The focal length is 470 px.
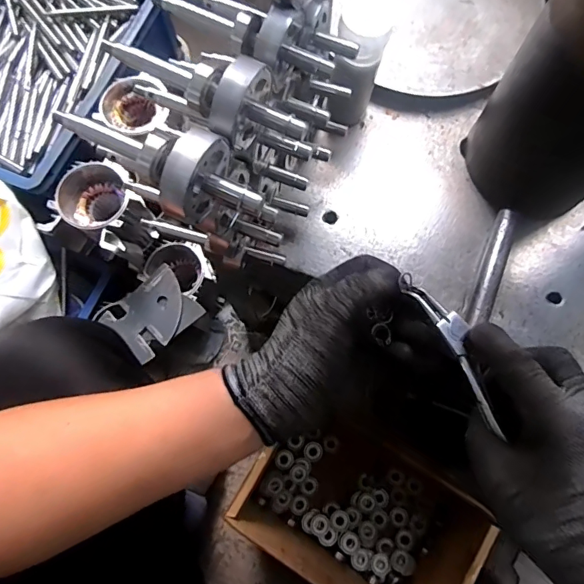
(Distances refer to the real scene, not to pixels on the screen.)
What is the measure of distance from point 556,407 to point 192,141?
250 mm

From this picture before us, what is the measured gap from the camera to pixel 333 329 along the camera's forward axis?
310 millimetres

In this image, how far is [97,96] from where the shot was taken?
693 mm

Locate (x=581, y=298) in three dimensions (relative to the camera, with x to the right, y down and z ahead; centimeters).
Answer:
(27.5, 0.6, 43.8)

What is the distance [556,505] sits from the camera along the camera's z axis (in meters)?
0.256

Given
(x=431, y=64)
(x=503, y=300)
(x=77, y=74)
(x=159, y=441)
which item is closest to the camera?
(x=159, y=441)

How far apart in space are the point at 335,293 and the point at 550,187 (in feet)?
0.831

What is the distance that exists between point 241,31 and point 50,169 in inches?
18.33

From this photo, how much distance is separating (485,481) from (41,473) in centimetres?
28.1

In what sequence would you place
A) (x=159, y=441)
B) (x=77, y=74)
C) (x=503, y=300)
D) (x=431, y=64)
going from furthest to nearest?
(x=77, y=74)
(x=431, y=64)
(x=503, y=300)
(x=159, y=441)

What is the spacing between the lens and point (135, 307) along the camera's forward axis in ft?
2.430

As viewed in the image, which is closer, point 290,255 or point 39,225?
point 290,255

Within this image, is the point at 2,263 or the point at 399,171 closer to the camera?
the point at 399,171

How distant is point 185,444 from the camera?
32.3 centimetres

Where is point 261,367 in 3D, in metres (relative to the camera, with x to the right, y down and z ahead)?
(-0.020, 0.049, 0.318)

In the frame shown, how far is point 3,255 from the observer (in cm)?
65.6

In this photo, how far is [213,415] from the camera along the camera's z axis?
12.76 inches

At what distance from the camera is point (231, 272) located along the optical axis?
86.3cm

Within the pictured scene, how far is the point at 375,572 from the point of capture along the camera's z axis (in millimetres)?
748

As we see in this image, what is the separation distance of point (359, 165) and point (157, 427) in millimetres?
311

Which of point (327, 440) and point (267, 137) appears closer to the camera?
point (267, 137)

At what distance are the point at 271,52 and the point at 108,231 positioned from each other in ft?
1.393

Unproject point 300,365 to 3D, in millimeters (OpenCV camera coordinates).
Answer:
(6, 47, 308)
